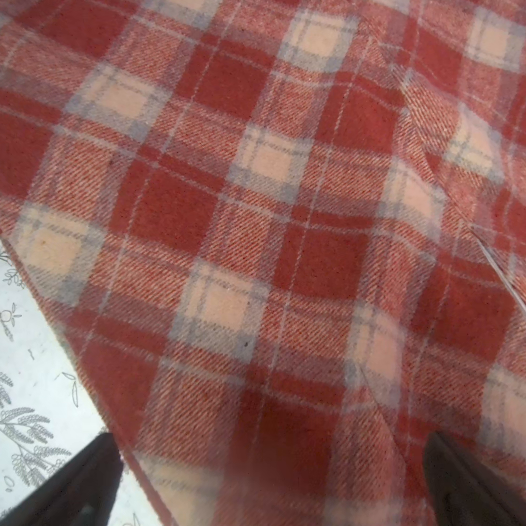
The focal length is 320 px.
(1) The plaid cloth seen at [358, 222], relative to the gripper: left side or right side? Answer in a sentence.
Solution: That's right.
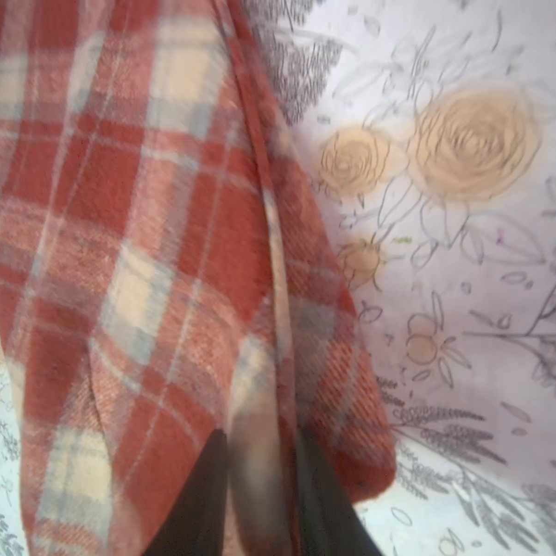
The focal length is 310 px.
(2) The cloth seen at [171, 302], relative to the gripper: left side or right side? Answer in a sentence.
Solution: That's left.
